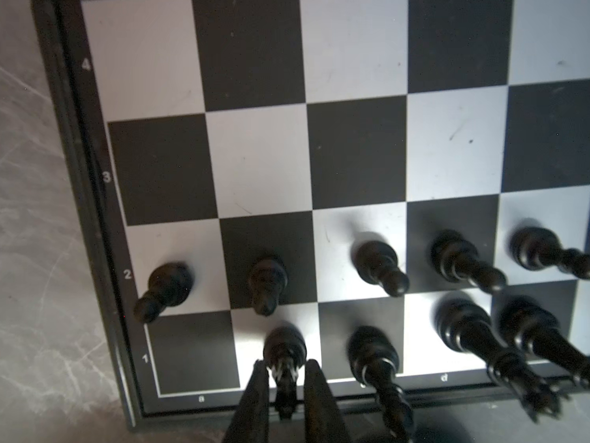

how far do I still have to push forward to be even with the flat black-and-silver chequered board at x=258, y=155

0.036 m

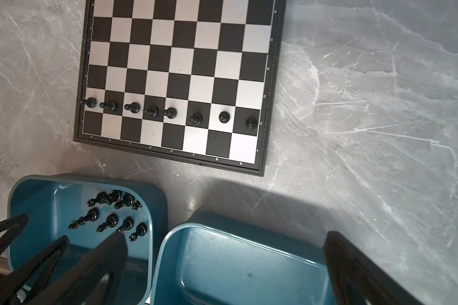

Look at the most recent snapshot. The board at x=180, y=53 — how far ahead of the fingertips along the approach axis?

0.256 m

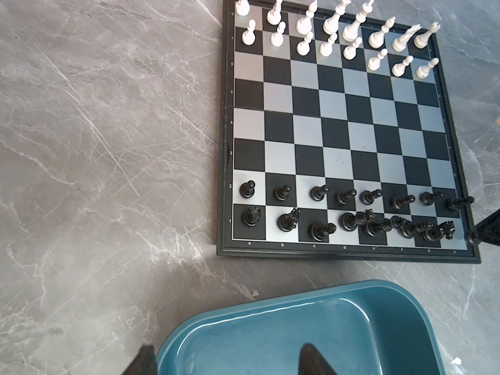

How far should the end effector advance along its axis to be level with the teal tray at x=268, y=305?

0.095 m

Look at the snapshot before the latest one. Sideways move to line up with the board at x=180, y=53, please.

left by 0.063 m

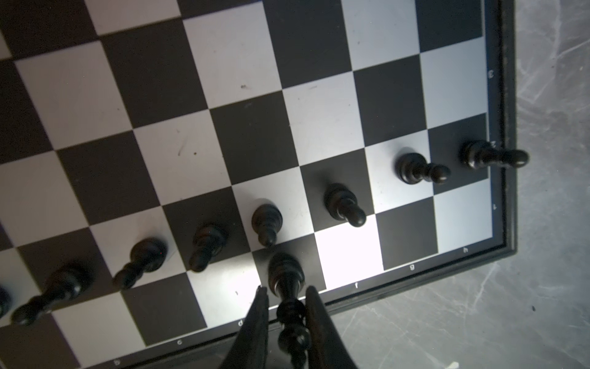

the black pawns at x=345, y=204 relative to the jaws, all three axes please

right by 0.029 m / up by 0.033 m / forward by 0.024 m

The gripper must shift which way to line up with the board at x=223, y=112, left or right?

left

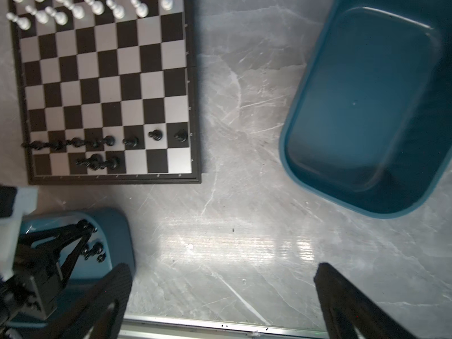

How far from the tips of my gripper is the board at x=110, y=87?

0.311 m

